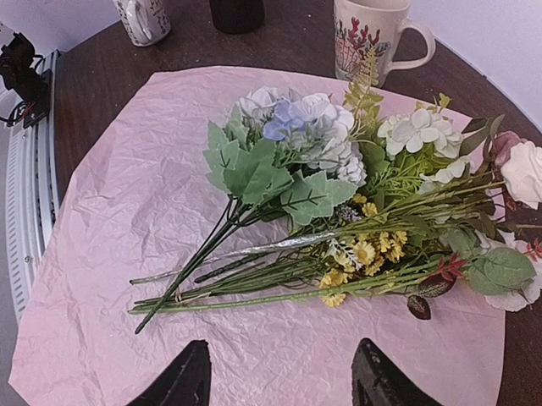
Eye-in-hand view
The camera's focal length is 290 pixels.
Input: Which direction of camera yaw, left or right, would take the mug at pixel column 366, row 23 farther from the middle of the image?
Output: left
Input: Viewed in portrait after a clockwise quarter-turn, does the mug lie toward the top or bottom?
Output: bottom
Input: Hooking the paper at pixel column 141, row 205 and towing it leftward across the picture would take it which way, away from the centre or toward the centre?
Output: away from the centre
